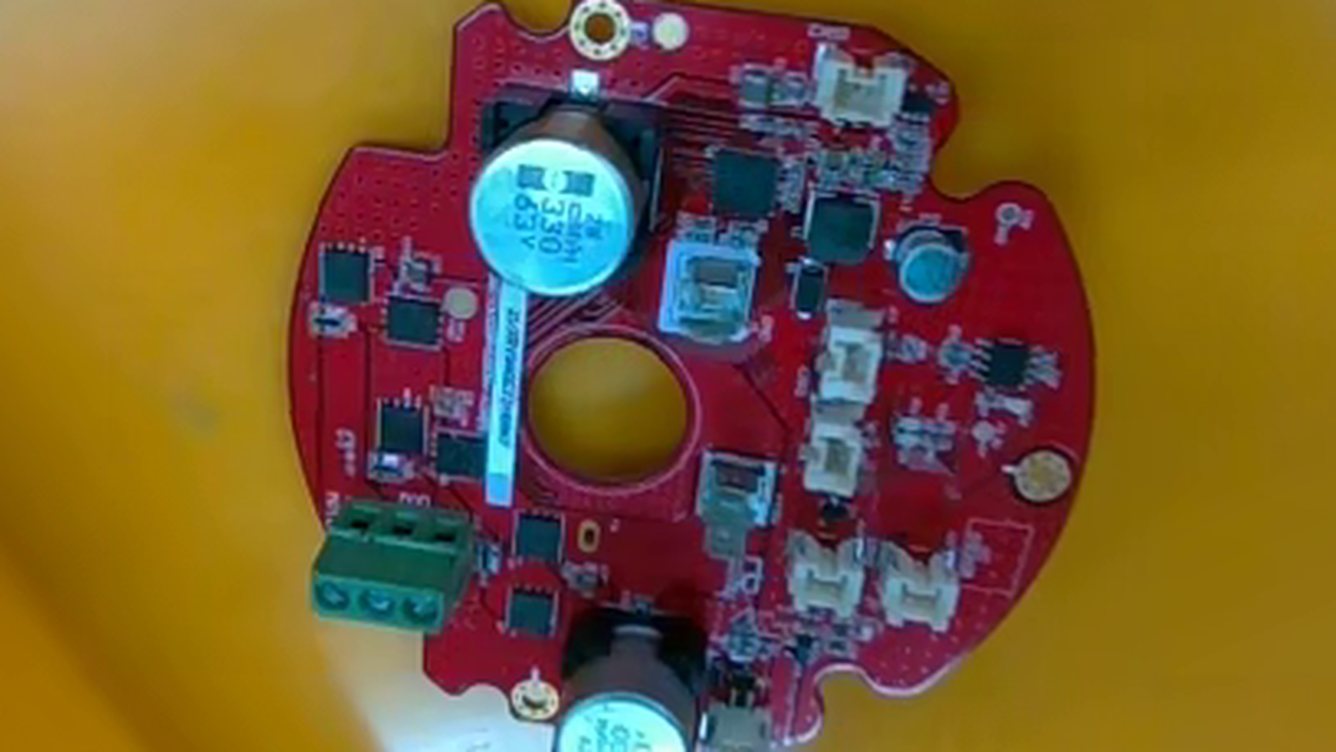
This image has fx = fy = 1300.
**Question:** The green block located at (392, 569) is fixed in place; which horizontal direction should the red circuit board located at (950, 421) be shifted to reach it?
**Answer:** left

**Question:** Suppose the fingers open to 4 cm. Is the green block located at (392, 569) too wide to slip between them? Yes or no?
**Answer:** no

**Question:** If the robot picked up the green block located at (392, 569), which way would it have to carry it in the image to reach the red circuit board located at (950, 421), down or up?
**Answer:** up

